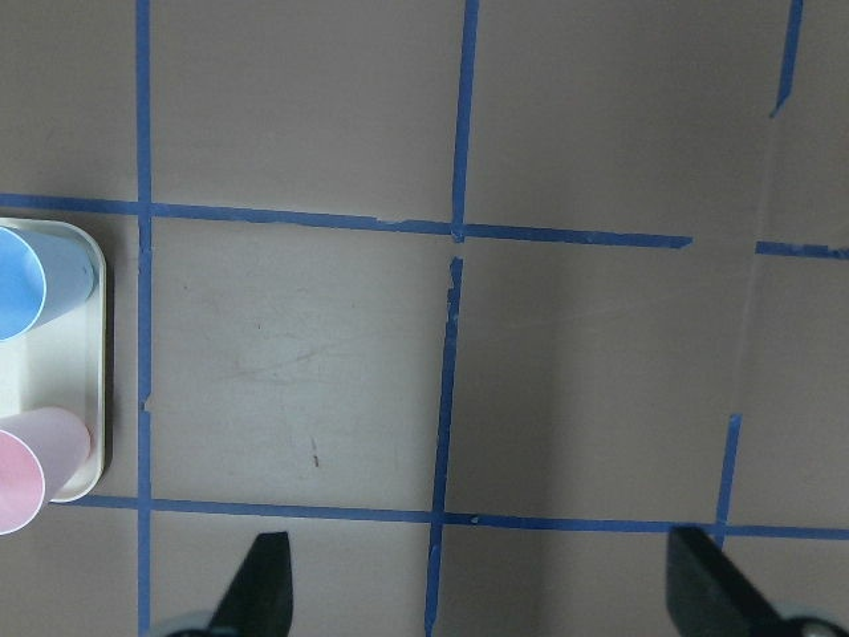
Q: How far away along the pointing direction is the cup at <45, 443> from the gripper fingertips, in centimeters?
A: 26.0
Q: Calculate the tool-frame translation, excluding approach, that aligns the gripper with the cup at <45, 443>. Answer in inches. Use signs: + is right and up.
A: [-11.0, -2.3]
